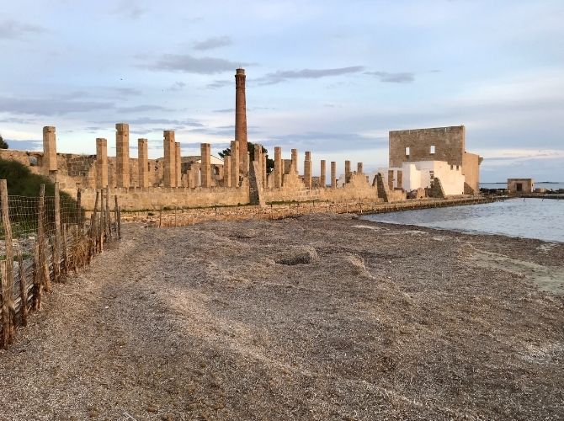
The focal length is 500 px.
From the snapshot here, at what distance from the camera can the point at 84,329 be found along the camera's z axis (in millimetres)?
6344

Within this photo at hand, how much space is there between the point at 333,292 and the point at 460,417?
4.67 m

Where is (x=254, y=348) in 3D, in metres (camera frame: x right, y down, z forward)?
(-0.33, 1.64, 6.00)

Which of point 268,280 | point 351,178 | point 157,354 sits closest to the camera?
point 157,354

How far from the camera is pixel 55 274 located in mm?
8211

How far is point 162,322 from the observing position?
22.0 feet

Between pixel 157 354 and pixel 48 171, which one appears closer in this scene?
pixel 157 354

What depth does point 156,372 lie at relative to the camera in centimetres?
514

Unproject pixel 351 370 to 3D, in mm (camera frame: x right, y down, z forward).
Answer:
(770, 1769, 5566)

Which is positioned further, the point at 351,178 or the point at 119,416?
the point at 351,178

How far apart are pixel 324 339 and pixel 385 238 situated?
13.3m

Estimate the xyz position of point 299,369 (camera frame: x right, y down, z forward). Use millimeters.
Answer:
(188, 1731, 5477)

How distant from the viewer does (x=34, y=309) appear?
6.67 metres

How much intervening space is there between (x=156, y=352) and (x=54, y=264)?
341 cm

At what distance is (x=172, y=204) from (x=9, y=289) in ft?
56.6

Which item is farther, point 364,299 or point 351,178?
point 351,178

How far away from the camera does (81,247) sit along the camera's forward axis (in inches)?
394

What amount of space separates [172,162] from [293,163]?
12.0m

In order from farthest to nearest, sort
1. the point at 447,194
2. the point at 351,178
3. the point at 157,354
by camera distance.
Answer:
the point at 447,194, the point at 351,178, the point at 157,354

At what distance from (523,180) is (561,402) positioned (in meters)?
75.4

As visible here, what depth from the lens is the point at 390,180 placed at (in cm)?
4859

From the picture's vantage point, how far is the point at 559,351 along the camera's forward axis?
679cm

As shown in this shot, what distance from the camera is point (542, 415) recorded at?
188 inches
